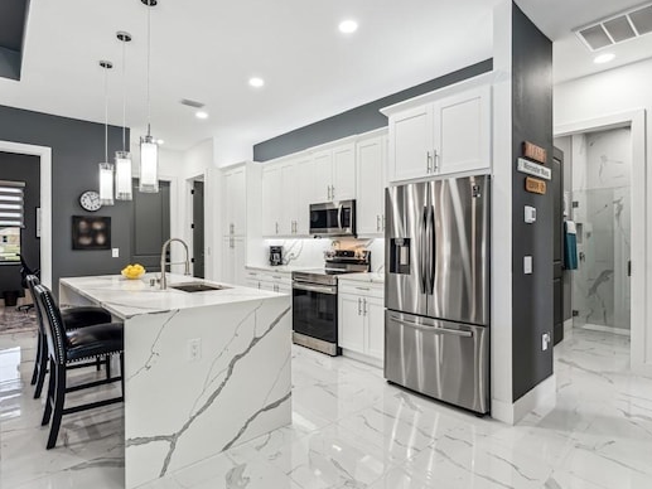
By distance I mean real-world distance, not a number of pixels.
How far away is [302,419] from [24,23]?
13.2 feet

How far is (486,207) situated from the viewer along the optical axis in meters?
2.83

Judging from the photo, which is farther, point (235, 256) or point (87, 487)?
point (235, 256)

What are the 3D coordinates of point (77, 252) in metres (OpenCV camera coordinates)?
(-3.38, 0.11, 5.33)

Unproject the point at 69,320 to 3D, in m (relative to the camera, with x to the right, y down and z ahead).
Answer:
(-2.00, 0.60, 3.07)

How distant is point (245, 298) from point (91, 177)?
13.8 ft

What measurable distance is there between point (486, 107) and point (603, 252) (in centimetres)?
418

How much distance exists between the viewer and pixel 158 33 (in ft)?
10.1

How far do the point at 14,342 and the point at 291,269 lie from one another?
3.43 metres

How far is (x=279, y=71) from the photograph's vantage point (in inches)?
152

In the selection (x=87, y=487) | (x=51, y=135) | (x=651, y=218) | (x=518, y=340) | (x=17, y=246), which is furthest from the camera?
(x=17, y=246)

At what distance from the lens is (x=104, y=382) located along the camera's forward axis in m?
2.62

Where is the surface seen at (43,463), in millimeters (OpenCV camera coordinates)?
(-1559, 1207, 2159)

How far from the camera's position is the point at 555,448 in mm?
2462

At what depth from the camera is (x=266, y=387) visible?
256cm

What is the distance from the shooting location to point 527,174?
2.97 m

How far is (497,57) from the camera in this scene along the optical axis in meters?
2.86

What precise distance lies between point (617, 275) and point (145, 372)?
242 inches

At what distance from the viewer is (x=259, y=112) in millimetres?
5078

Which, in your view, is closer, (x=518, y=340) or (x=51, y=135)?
(x=518, y=340)

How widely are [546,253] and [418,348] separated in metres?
1.28

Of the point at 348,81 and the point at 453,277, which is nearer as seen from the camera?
the point at 453,277

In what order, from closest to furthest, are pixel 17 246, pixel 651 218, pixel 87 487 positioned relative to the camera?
pixel 87 487 < pixel 651 218 < pixel 17 246
